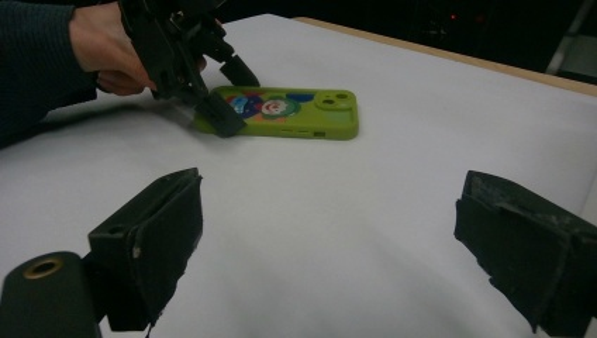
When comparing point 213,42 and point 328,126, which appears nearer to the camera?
point 328,126

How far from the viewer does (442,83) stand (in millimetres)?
360

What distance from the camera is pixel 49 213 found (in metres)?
0.21

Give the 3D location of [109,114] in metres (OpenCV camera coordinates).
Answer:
(-0.194, -0.055, 0.313)

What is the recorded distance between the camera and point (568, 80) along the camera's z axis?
41.1cm

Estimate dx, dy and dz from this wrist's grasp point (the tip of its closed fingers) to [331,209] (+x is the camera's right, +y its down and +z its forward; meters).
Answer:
(0.014, 0.021, 0.093)

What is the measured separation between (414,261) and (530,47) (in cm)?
172.2

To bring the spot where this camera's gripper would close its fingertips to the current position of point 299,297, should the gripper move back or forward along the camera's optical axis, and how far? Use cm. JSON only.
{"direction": "forward", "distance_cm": 4.6}

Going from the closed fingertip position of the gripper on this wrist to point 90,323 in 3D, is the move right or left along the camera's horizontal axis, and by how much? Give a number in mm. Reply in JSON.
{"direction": "left", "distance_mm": 40}

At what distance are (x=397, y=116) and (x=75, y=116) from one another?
0.33m

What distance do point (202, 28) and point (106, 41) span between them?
0.08m

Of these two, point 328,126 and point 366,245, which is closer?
point 366,245

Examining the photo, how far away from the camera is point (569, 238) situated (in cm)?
5.9

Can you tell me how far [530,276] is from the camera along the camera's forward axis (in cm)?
6.8

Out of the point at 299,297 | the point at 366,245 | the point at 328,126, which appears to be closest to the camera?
the point at 299,297

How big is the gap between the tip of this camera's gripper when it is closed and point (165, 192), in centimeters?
5.6

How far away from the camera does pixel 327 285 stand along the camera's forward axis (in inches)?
6.43

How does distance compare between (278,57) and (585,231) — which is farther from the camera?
(278,57)

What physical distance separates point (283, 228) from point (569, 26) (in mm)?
1712

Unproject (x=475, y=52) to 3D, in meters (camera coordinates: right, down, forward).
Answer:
(0.936, -0.609, 1.603)

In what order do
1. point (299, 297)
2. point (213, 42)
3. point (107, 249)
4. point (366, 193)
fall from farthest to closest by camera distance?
point (213, 42), point (366, 193), point (299, 297), point (107, 249)

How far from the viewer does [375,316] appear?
0.492 ft

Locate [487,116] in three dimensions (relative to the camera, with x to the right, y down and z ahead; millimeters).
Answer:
(186, -51, 298)

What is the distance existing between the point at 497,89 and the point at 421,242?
26.2 centimetres

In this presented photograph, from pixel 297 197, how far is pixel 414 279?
3.54 inches

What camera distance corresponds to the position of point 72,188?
0.23 m

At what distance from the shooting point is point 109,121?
30.2 cm
